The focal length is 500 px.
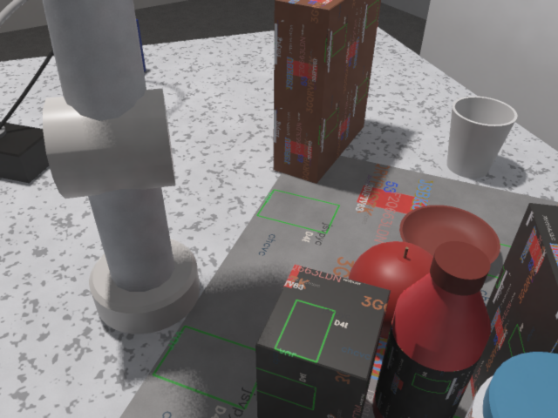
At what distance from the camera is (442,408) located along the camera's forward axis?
0.325 metres

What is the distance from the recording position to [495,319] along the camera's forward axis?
0.356m

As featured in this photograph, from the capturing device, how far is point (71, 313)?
1.477ft

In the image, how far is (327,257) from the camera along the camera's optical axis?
19.94 inches

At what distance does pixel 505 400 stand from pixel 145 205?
265mm

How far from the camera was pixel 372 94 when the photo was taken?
2.611ft

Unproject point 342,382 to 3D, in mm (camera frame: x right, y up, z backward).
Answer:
(34, -93, -269)

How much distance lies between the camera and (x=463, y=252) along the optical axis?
283mm

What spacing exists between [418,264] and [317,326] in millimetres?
142

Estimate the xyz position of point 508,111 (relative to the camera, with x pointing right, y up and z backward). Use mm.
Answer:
(274, 116, -598)

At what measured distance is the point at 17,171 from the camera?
0.591m

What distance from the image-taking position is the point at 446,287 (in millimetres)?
275

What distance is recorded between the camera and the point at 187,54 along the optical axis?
0.911m

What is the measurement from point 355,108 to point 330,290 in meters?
0.389

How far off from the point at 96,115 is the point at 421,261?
0.863 ft

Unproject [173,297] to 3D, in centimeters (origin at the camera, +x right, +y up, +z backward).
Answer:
(-8.8, -7.4, -42.0)

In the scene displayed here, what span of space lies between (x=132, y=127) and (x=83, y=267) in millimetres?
221
